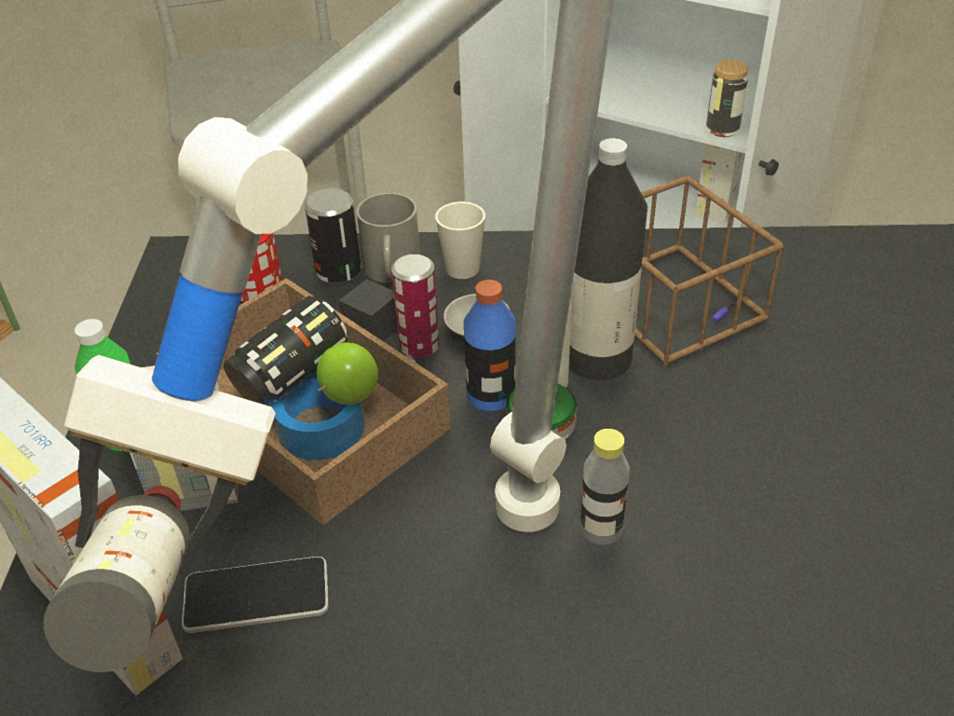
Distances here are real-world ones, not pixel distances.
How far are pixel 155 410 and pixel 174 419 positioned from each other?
14mm

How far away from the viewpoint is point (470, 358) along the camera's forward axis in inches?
47.64

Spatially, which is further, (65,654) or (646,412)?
(646,412)

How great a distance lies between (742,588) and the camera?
1.053 m

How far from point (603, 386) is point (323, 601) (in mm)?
449

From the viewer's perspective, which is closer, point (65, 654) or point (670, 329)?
point (65, 654)

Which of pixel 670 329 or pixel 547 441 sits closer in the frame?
pixel 547 441

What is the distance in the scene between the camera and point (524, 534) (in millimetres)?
1112

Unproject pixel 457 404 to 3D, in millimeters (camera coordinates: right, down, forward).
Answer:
(-24, 57, 1265)

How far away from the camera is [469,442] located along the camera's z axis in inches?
47.88

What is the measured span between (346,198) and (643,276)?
0.430m

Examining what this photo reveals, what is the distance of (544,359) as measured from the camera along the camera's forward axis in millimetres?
978

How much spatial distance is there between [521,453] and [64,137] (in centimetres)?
266.6

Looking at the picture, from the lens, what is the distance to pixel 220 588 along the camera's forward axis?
1.060m

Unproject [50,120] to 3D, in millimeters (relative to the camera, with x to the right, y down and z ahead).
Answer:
(-1375, -765, 3290)

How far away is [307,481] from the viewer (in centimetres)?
109.3

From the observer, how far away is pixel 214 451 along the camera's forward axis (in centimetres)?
66.5

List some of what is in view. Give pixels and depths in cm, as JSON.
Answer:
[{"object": "bottle", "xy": [605, 488], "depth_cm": 103.8}, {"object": "can", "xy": [415, 305], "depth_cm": 126.5}]
